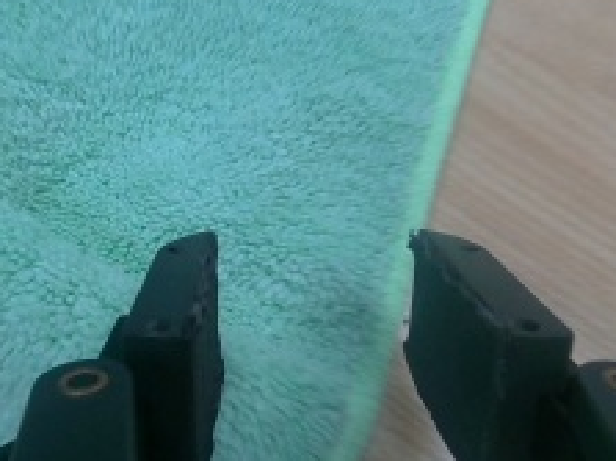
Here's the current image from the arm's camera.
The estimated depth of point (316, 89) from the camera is 15.2 cm.
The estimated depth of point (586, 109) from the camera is 15.5 cm.
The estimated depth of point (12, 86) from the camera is 15.3 cm.
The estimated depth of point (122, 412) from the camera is 6.2 cm.
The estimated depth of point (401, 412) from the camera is 11.8 cm.
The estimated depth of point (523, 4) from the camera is 17.0 cm.
